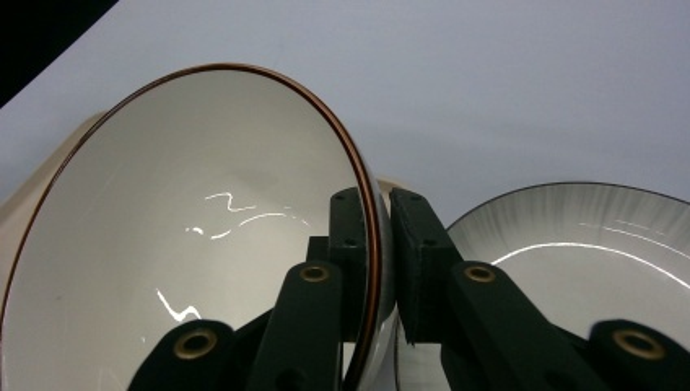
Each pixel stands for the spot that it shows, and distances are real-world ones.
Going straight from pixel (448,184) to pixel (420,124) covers 5.8 centimetres.
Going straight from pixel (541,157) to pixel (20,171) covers 49.2 centimetres.
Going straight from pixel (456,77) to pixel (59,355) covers 29.6 centimetres.
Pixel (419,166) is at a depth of 25.0 centimetres.
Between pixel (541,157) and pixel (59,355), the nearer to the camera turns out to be pixel (59,355).
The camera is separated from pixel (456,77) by 28.6 centimetres.
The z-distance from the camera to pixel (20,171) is 37.1 centimetres.
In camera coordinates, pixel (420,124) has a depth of 27.0 centimetres.
